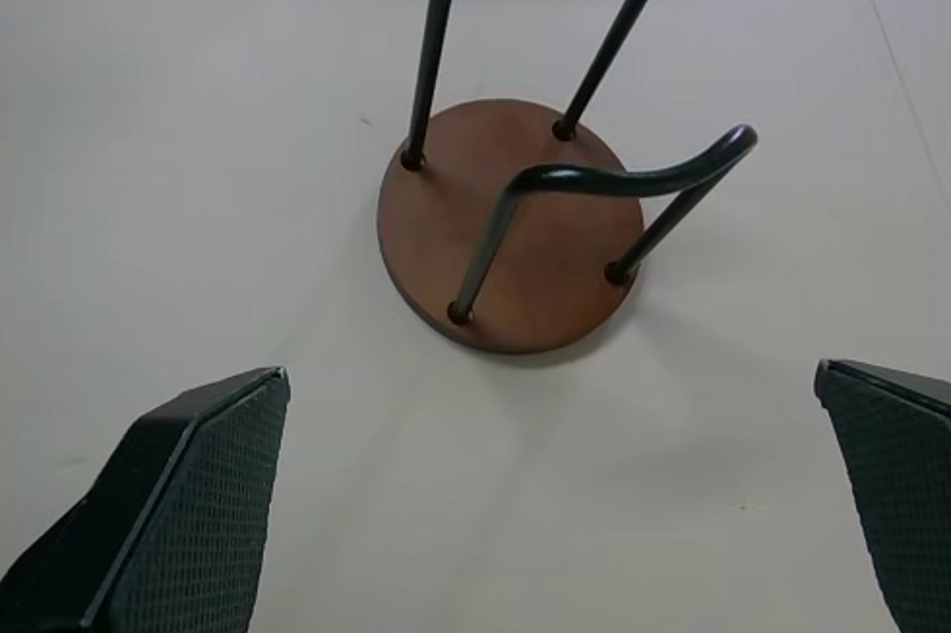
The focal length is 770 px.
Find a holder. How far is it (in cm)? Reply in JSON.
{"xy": [547, 266], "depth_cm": 28.3}
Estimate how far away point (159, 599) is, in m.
0.064
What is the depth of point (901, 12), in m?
0.358
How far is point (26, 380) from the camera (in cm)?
24.7
